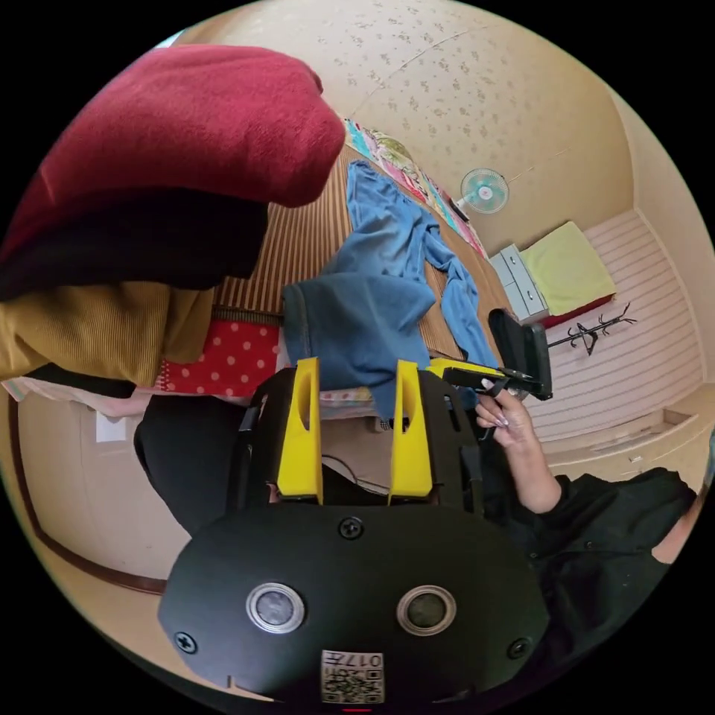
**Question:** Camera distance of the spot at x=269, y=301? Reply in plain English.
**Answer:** The spot at x=269, y=301 sits 22.4 cm from the camera.

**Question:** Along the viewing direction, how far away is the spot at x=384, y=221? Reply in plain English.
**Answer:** Seen from the camera, the spot at x=384, y=221 lies at a depth of 44.6 cm.

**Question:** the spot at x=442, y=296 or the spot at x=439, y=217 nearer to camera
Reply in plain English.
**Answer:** Of the spot at x=442, y=296 and the spot at x=439, y=217, nearest the camera position is the spot at x=442, y=296.

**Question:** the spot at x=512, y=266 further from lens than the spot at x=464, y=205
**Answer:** yes

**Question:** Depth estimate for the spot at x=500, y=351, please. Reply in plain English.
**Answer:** Looking through the camera, the spot at x=500, y=351 is about 74.8 cm away.

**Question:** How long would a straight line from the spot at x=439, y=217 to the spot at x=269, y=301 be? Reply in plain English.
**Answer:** The Euclidean distance from the spot at x=439, y=217 to the spot at x=269, y=301 measures 106.7 cm.

